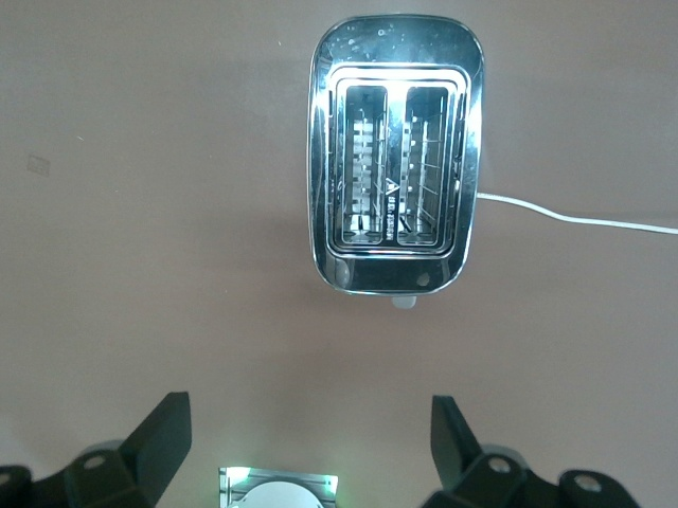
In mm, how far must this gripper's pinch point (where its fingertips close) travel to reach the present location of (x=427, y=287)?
250

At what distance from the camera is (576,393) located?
623 mm

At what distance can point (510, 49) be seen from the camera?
50.2 cm

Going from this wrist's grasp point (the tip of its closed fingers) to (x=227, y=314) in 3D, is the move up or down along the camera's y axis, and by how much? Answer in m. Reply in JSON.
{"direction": "down", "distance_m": 0.028}

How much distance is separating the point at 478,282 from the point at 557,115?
0.240 m

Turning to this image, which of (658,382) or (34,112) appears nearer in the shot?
(34,112)

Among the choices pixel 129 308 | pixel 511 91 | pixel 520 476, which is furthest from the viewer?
pixel 129 308

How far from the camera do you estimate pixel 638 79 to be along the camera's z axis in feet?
1.664

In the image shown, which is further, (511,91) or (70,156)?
(70,156)

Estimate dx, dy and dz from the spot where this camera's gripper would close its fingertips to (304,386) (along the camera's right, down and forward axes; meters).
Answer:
(-0.046, 0.143, 0.468)

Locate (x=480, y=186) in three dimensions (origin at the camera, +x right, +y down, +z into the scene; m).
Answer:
(0.185, -0.092, 0.546)

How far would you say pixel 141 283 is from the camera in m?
0.594

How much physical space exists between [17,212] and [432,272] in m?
0.577

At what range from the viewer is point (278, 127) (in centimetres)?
53.3

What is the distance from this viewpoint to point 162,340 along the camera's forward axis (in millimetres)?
618

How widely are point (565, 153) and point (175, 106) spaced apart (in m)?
0.512

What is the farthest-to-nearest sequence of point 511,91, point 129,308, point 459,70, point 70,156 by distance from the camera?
point 129,308
point 70,156
point 511,91
point 459,70

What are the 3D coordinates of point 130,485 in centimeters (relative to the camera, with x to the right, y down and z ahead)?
(-5.4, 5.9, 10.4)

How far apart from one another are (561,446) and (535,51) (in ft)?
1.927

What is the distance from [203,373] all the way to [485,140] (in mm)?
529

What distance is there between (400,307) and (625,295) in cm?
32.0

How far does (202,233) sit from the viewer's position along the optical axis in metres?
0.572

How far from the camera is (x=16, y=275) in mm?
596

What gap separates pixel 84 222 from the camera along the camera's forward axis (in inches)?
22.54

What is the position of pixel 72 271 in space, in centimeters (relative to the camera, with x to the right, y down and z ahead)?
(-39.2, 2.3, 59.2)

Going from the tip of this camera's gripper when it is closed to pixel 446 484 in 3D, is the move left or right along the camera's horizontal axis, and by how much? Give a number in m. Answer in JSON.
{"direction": "right", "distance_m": 0.043}

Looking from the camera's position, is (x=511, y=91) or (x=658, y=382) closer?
(x=511, y=91)
